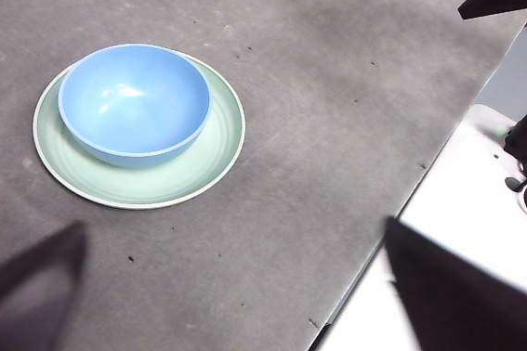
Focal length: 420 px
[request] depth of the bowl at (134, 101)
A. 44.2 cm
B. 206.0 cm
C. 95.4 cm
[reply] A.
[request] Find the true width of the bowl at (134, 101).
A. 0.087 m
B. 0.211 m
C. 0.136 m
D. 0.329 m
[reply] C.
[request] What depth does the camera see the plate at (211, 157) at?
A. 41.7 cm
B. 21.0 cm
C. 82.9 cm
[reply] A.
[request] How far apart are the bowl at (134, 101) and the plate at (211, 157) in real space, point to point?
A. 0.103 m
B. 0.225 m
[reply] A.
